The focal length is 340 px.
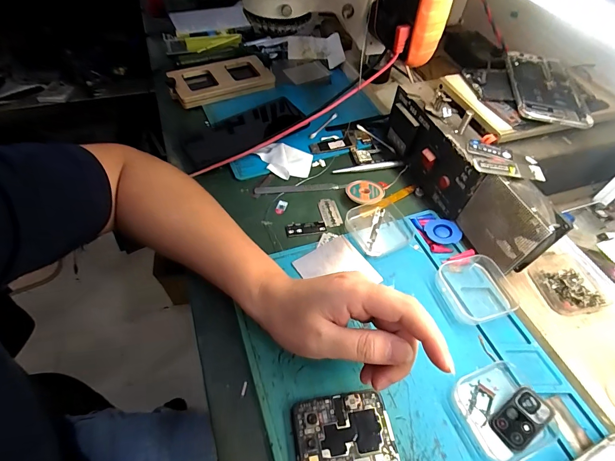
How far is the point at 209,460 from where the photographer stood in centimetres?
42.9

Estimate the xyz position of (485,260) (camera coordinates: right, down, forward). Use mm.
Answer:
(182, 31, 343)

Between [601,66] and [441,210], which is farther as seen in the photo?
[601,66]

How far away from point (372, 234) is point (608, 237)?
0.279 metres

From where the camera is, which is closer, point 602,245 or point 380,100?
point 602,245

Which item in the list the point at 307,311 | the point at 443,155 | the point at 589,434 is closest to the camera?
the point at 307,311

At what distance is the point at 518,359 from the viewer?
296mm

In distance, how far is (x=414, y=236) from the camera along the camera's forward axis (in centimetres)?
36.4

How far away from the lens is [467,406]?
27.2 centimetres

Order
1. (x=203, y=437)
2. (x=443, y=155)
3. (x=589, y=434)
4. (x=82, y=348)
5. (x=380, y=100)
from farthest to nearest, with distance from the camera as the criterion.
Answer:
(x=82, y=348), (x=380, y=100), (x=203, y=437), (x=443, y=155), (x=589, y=434)

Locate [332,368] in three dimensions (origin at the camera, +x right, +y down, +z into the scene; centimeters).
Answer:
(2.1, 11.7, 28.5)

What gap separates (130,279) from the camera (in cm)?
113.6

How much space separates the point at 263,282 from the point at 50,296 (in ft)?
3.867

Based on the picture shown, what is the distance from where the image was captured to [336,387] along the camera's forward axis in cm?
27.4

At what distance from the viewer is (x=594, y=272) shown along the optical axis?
358 millimetres

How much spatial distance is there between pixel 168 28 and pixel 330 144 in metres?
0.414

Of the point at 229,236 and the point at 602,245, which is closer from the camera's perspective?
the point at 229,236

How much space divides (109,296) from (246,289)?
3.434 feet

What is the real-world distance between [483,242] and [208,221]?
11.20 inches

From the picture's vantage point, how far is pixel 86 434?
17.45 inches

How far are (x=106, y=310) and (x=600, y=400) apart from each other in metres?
1.218

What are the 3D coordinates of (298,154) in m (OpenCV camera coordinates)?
(-0.011, -0.102, 0.450)

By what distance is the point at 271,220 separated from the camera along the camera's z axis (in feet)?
1.265
